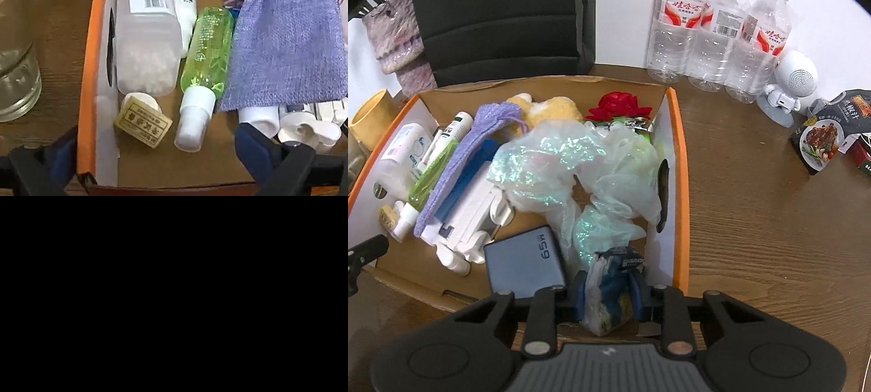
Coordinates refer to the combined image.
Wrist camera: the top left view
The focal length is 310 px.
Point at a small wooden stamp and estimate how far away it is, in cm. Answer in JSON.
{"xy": [141, 124], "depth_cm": 19.2}
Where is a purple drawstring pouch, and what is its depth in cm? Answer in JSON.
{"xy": [287, 41], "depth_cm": 20.7}
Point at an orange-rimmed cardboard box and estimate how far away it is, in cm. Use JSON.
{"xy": [96, 34], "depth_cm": 17.4}
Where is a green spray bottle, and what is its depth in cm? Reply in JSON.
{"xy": [204, 57], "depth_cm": 22.5}
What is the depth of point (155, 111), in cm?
19.4
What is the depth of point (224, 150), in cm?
20.3
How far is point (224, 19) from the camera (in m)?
0.26
